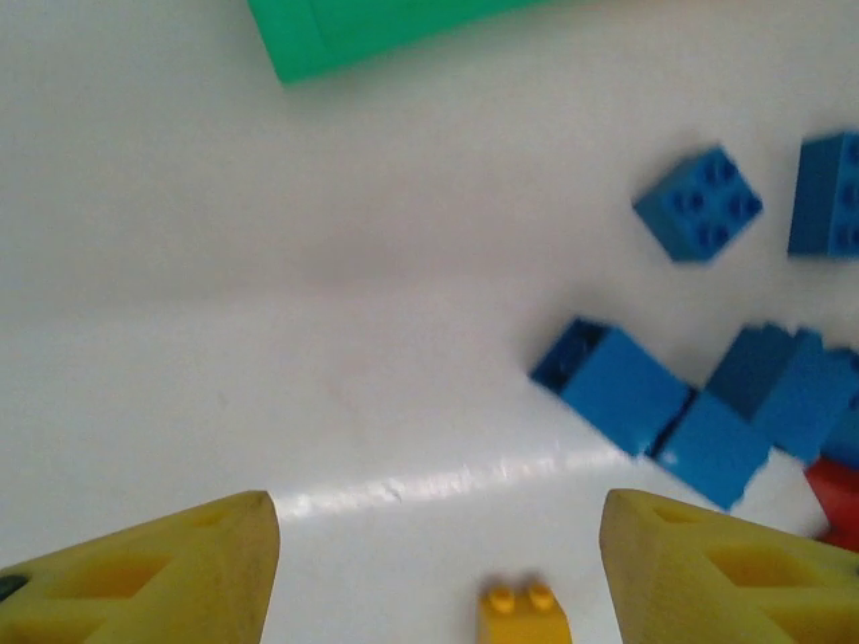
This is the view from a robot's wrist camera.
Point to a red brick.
(835, 503)
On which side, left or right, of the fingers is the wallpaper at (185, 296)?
Not in this picture
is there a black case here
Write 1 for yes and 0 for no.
0
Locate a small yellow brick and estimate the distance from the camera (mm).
(524, 615), 203 mm
